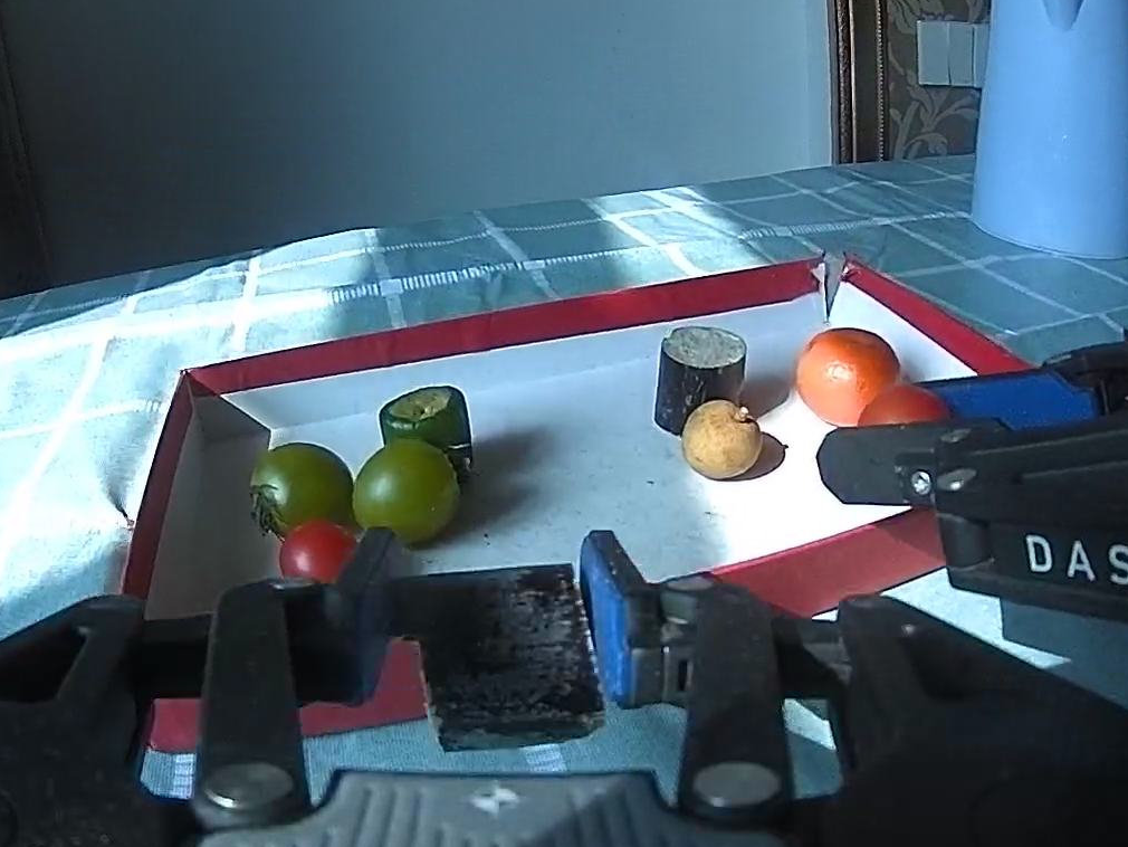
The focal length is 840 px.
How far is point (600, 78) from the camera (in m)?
1.11
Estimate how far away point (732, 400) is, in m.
0.31
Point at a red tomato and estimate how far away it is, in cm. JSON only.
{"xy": [315, 551], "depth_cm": 23.8}
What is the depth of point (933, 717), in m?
0.07
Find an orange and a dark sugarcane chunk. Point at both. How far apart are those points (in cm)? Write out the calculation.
Orange: pixel (849, 364), depth ≈ 30.1 cm
Dark sugarcane chunk: pixel (699, 359), depth ≈ 30.9 cm
Offset across the image ≈ 5.9 cm
Depth offset = 30.9 - 30.1 = 0.8 cm
Distance = sqrt(offset across the image^2 + depth offset^2) = sqrt(5.9^2 + 0.8^2) = 6.0 cm
